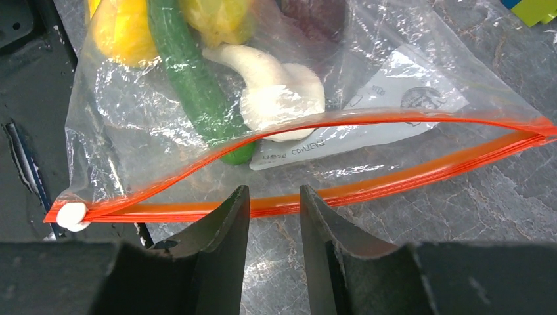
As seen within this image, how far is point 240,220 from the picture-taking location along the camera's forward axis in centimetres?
11.0

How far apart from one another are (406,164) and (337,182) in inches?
1.99

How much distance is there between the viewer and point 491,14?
0.681 feet

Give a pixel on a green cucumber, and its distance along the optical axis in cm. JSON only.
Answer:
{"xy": [197, 85], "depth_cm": 17.8}

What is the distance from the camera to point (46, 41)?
23.1cm

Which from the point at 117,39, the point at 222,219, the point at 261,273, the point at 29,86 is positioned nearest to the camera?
the point at 222,219

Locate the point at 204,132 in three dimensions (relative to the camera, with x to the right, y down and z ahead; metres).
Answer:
(-0.045, -0.016, 0.177)

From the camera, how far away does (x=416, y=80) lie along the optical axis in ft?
0.627

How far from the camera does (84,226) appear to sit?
0.544 feet

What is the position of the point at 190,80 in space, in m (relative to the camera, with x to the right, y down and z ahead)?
(-0.054, -0.049, 0.178)

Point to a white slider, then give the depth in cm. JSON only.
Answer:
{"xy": [71, 215], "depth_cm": 16.0}

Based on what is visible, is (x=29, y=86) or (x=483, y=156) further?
(x=29, y=86)

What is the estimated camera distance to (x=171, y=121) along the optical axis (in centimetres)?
18.2

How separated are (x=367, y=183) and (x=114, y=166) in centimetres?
16.5

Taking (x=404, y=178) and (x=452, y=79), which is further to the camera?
(x=452, y=79)

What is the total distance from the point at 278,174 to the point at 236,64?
8.2 centimetres

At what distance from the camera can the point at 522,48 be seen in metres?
0.204

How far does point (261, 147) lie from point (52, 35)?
20.1 centimetres

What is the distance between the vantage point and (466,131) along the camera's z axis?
0.202 m
